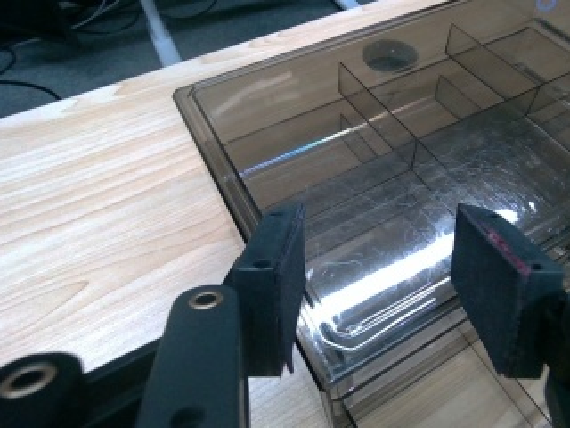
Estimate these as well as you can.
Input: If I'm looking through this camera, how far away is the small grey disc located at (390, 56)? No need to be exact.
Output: I'd estimate 21 centimeters.
